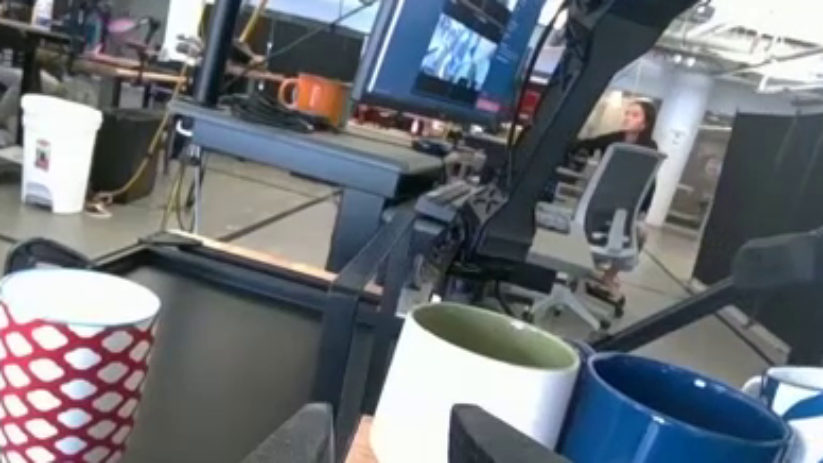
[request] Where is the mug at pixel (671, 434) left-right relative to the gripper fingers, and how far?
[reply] right: 6.0 inches
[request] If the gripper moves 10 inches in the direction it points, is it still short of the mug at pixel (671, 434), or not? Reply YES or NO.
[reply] NO
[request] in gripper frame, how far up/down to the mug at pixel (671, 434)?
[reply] down: 4.4 inches
